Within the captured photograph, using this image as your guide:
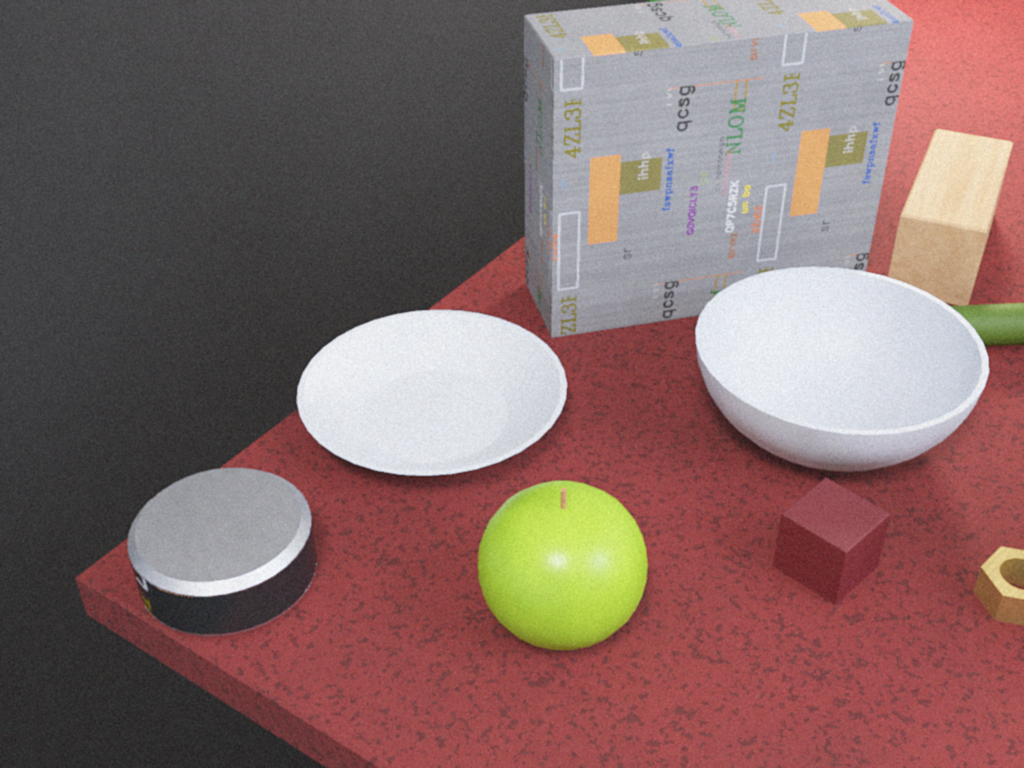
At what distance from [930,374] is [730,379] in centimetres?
10.9

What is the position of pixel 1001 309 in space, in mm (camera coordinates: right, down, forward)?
(289, -44, 730)

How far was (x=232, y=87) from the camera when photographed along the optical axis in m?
0.97

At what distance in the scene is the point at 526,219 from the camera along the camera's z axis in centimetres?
77.3

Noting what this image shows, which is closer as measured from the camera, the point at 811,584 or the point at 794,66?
the point at 811,584

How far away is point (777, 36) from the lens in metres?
0.67

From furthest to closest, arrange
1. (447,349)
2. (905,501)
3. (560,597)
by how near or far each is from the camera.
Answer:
(447,349) → (905,501) → (560,597)

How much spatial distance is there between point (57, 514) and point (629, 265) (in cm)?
51.9

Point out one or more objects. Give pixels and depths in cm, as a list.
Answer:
- block [830,540]: 56.6 cm
- can [223,551]: 56.6 cm

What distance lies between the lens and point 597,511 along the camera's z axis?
0.54 m

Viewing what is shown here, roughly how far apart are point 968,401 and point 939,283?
180 millimetres

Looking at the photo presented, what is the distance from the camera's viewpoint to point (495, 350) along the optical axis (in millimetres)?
723

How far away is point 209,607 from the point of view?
21.84 inches

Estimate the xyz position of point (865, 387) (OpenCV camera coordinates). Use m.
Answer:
(0.201, 0.002, 0.705)

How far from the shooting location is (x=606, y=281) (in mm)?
740

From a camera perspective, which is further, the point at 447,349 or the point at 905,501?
the point at 447,349

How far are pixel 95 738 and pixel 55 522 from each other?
246mm

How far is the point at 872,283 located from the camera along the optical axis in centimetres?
70.7
